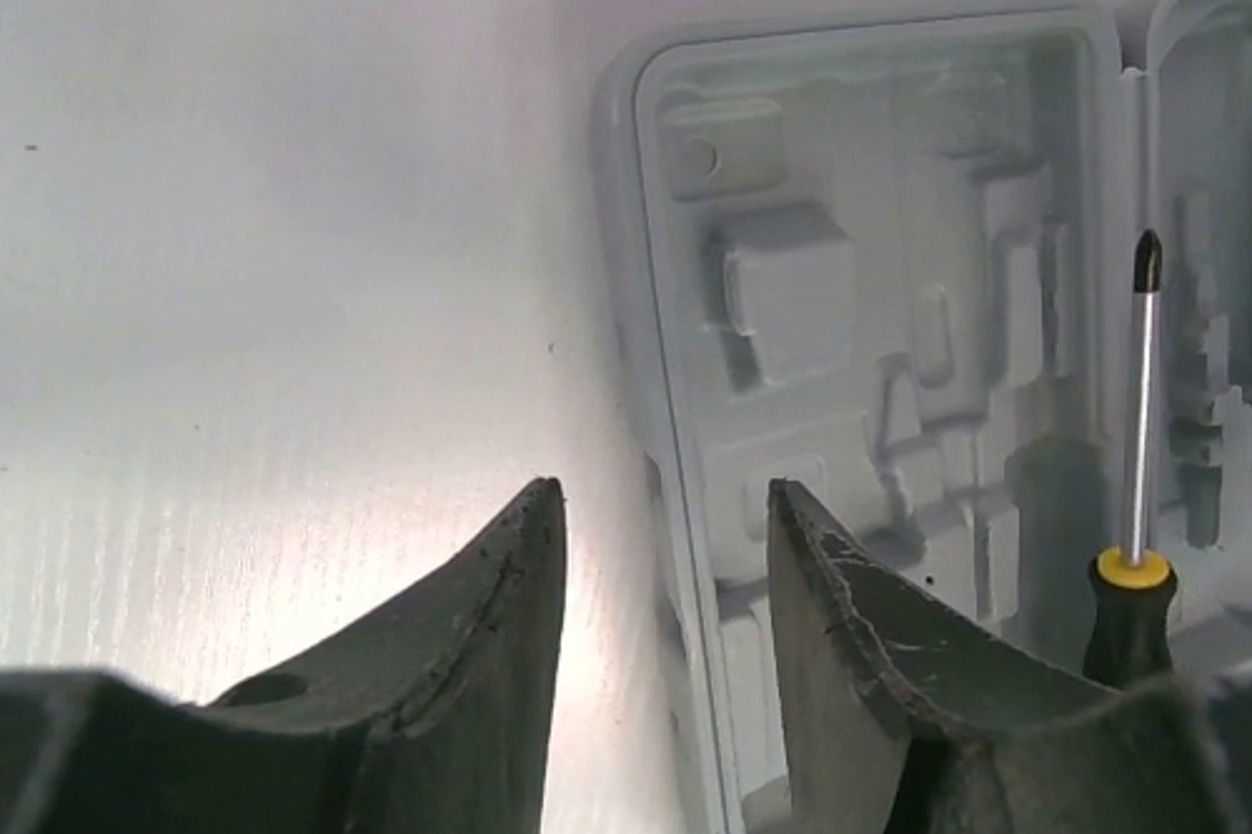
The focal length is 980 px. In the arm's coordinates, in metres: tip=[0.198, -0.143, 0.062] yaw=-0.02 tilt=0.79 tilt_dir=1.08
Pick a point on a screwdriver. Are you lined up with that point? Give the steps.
Screwdriver: pixel (1130, 574)
Where the gripper would land if lowered vertically: (555, 433)
Gap right in the picture: about 0.120 m
Gap up in the picture: about -0.037 m
Picture right, in the arm's axes = (cos(yaw), sin(yaw)) = (cos(-0.02), sin(-0.02)) = (1.000, -0.020)
Picture up, in the arm's axes = (-sin(yaw), cos(yaw)) = (0.020, 1.000)
Move = gap right * picture right + gap up * picture up = 0.120 * (1.000, -0.020) + (-0.037) * (0.020, 1.000) = (0.119, -0.039) m
New position = tip + move = (0.198, -0.143) + (0.119, -0.039) = (0.317, -0.182) m
Length of the move = sqrt(0.119^2 + (-0.039)^2) = 0.125 m
Lined up (within 0.02 m)? 0.125 >= 0.02, so no
